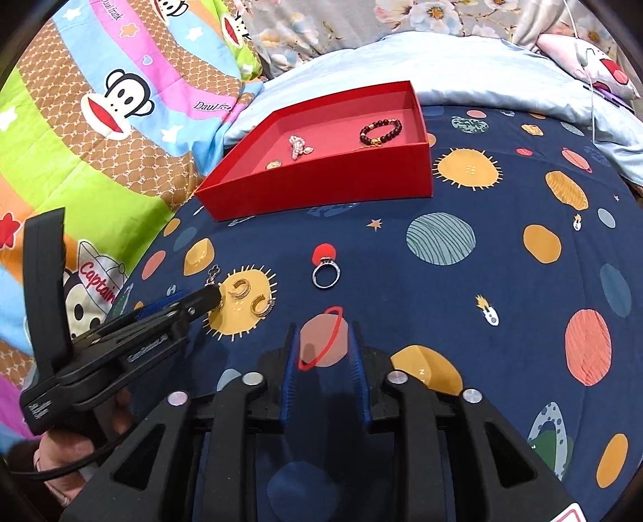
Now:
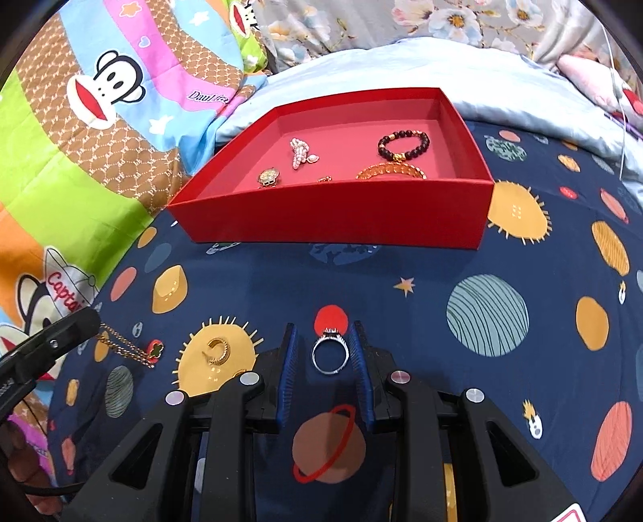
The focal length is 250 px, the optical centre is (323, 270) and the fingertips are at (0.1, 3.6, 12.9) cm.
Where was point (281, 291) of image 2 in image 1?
[288, 241]
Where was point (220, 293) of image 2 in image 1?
[240, 251]
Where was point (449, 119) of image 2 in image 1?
[415, 106]
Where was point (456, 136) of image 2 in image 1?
[417, 119]
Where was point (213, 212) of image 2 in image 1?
[233, 194]
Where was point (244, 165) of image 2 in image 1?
[253, 159]
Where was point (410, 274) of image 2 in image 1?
[379, 216]
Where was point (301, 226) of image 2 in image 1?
[299, 194]
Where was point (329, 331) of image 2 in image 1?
[325, 258]
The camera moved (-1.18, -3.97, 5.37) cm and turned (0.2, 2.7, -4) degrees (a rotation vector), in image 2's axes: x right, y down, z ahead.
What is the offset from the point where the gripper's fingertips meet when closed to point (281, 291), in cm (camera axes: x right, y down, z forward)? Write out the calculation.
Match in image 1: (288, 241)
Lens distortion: small
Without the rotation = (288, 241) rotated by (-0.2, -2.7, 4) degrees = (278, 239)
Disparity in y = 239 - 291 = -52 px
Pixels from centre = 239 - 270 = -31 px
Depth = (focal length * move down - pixels from centre * move ahead) / disparity = (250 * (-3.97) - (-31) * 5.37) / (-52) = (-992.5 - (-166.47)) / (-52) = -826.03 / (-52) = 15.9 cm
Right of the camera = (x - centre x) * depth / focal length = (281 - 323) * 15.9 / 250 = -2.7 cm
Down from the camera = (y - centre y) * depth / focal length = (291 - 270) * 15.9 / 250 = 1.3 cm
Offset = (right, down, depth) - fingertips = (-2.7, 1.3, 15.9) - (0.1, 3.6, 12.9) = (-2.8, -2.3, 3.0) cm
Between the fingers? no
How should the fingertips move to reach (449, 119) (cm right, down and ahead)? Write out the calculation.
Match in image 1: (415, 106)
Lens distortion: too large to triangulate
Estimated depth ≈ 19.3 cm
Right of the camera ≈ 12.7 cm
Down from the camera ≈ -15.2 cm
Offset = (right, down, depth) - fingertips = (12.7, -15.2, 19.3) - (0.1, 3.6, 12.9) = (12.6, -18.8, 6.4) cm
Between the fingers? no
